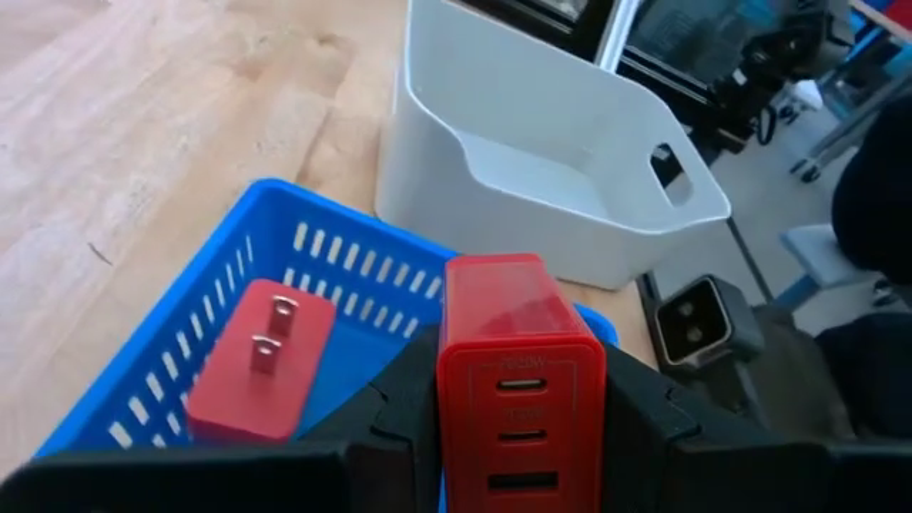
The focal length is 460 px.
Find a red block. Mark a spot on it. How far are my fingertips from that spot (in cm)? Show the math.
Where the fingertips would meet: at (502, 342), depth ~ 11.0 cm
Red block: at (251, 389), depth ~ 12.3 cm
Ahead = object depth - fingertip depth = 12.3 - 11.0 = 1.3 cm
Right of the fingertips ~ -6.6 cm
Down from the fingertips ~ 1.5 cm
Total distance = sqrt(ahead**2 + right**2 + down**2) = sqrt(1.3**2 + (-6.6)**2 + 1.5**2) = 6.9 cm
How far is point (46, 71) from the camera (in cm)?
22.9
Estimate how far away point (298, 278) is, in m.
0.189
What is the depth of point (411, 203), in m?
0.234
